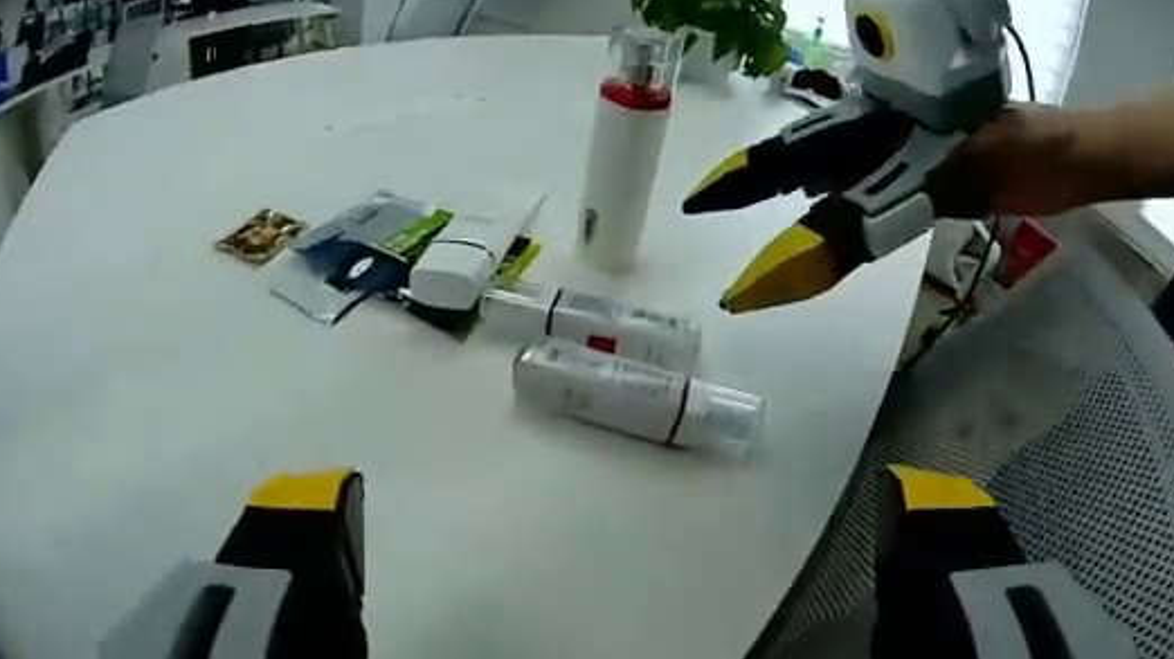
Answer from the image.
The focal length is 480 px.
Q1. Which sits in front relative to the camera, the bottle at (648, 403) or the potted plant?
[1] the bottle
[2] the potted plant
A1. 1

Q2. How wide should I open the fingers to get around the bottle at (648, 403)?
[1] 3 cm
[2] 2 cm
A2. 1

